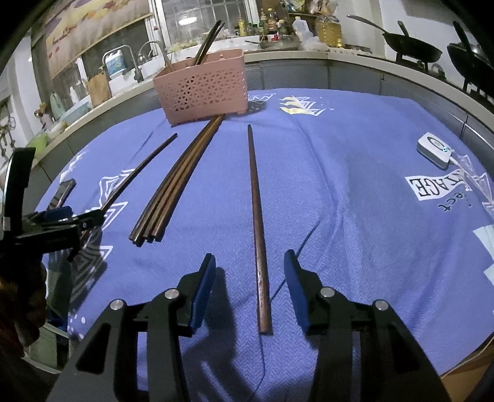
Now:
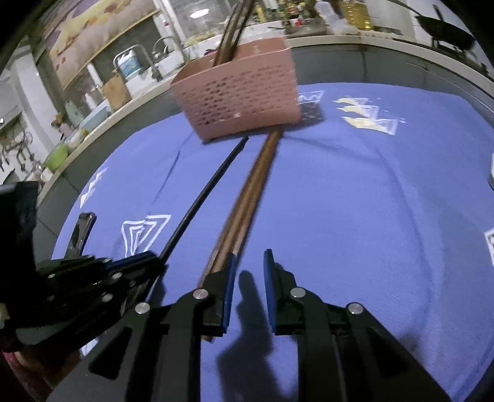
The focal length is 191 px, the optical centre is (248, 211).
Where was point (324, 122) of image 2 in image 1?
[265, 111]
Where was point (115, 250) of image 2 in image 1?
[93, 197]
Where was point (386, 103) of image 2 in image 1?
[325, 100]
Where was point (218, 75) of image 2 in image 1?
[188, 74]
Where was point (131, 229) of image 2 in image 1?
[107, 182]
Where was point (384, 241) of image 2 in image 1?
[291, 170]
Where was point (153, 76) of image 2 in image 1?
[135, 78]
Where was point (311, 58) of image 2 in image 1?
[279, 70]
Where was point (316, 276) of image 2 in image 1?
[236, 189]
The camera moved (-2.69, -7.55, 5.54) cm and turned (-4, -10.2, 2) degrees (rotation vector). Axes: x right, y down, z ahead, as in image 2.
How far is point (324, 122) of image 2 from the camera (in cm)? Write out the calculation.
In image 1: (265, 111)
Lens distortion: too large to triangulate
Estimated depth ≈ 21.2 cm
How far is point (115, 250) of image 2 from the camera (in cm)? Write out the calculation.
In image 1: (93, 197)
Lens distortion: too large to triangulate
Estimated depth ≈ 19.2 cm
